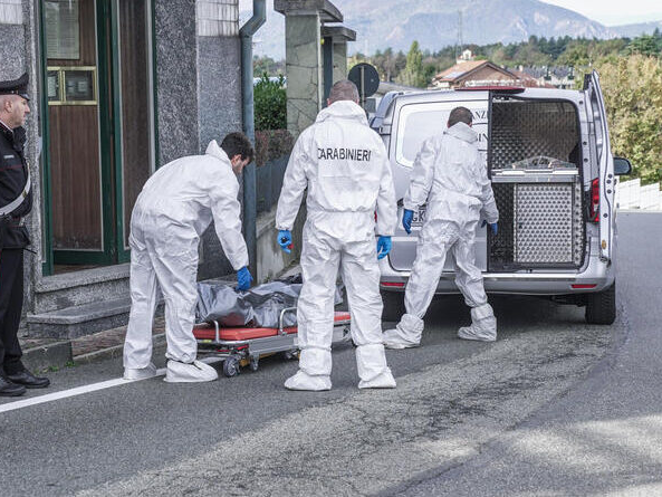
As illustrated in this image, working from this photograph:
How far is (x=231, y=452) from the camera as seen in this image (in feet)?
17.8

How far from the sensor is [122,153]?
35.4 ft

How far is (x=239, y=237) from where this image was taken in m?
7.19

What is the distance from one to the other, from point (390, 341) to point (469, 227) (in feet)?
3.80

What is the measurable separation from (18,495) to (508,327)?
5.92 meters

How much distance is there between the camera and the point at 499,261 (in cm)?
1005

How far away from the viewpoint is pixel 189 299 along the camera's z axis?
23.7ft

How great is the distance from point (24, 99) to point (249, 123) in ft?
16.2

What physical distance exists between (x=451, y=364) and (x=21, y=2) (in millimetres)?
4420

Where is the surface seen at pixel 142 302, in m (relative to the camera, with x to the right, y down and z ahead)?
(-1.25, 0.35, 7.39)

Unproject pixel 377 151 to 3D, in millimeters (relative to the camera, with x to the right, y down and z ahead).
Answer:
(301, -623, 7148)

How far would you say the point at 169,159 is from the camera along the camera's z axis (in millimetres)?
10910

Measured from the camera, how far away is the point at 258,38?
1772 centimetres

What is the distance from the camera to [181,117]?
35.8 ft

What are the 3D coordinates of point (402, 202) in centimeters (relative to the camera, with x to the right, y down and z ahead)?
(61, -39, 948)

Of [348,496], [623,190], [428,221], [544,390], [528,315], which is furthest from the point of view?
[623,190]

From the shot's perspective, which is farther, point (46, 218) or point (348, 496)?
point (46, 218)

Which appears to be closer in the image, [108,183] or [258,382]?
[258,382]

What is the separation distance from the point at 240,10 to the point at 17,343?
18.3 feet

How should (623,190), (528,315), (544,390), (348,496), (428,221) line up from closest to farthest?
(348,496), (544,390), (428,221), (528,315), (623,190)

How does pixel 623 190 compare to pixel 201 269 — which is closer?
pixel 201 269

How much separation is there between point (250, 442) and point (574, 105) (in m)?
5.02

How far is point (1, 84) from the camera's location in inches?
269
